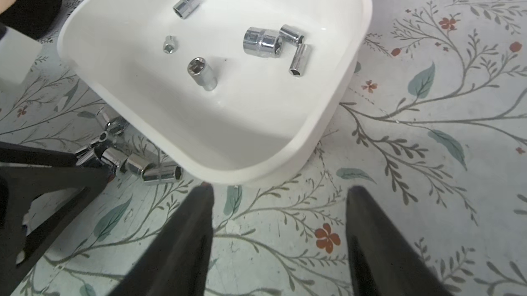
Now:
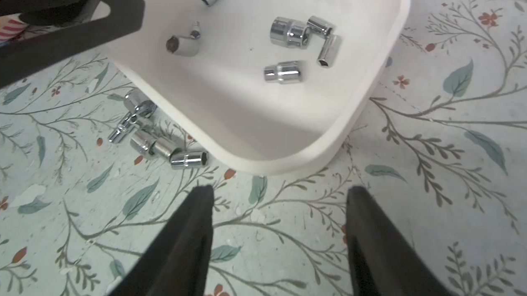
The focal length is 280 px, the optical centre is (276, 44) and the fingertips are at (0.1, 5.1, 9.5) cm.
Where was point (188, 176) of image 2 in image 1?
[163, 192]
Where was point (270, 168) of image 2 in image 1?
[243, 178]
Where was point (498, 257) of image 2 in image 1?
[460, 249]
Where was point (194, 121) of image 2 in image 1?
[165, 135]
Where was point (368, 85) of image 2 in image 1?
[334, 89]
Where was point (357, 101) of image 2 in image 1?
[324, 105]
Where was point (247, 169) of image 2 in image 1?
[221, 181]
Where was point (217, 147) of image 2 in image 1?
[189, 161]
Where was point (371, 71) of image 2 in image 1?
[338, 76]
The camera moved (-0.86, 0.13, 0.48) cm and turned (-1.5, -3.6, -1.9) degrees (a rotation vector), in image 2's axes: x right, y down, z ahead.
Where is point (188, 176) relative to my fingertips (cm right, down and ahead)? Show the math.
Same point in image 1: (163, 192)
Lens distortion: small
With the camera's turn undone = (163, 192) rotated by (1.5, 3.6, 1.9) degrees = (180, 176)
Disparity in x = 180 - 188 = -8 px, too small to triangulate
Depth by eye: about 21.4 cm
Right of the camera: about -6.7 cm
Down from the camera: about 9.4 cm
From the fingertips = (right, down, depth) - fingertips = (-6.7, 9.4, 21.4) - (0.1, 5.1, 9.5) = (-6.8, 4.3, 11.9) cm
Between the fingers? no
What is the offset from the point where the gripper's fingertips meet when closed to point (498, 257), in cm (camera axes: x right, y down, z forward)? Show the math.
Same point in image 1: (460, 249)
Lens distortion: small
With the camera's turn undone = (460, 249) rotated by (1.5, 3.6, 1.9) degrees = (475, 253)
Disparity in x = 475 - 498 = -23 px
Pixels from centre = 475 - 276 = 199 px
Depth = (focal length * move right - pixels from centre * move ahead) / disparity = (280 * (-0.86) - 199 * 0.48) / (-23) = (-240.8 - 95.52) / (-23) = -336.32 / (-23) = 14.6 cm
Right of the camera: about 11.6 cm
Down from the camera: about 10.4 cm
From the fingertips = (right, down, depth) - fingertips = (11.6, 10.4, 14.6) - (0.1, 5.1, 9.5) = (11.5, 5.3, 5.1) cm
Between the fingers? no
